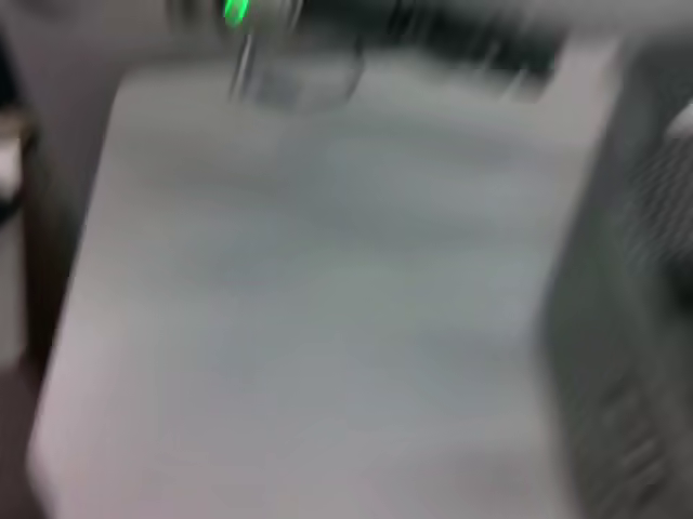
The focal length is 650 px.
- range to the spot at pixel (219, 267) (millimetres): 504
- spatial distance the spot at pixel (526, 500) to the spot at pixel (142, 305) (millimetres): 293
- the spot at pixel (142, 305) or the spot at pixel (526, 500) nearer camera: spot at pixel (526, 500)
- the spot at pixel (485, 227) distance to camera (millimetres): 533
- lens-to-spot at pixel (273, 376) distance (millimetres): 443
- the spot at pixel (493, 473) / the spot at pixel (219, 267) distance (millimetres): 248
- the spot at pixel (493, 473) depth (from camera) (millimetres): 400
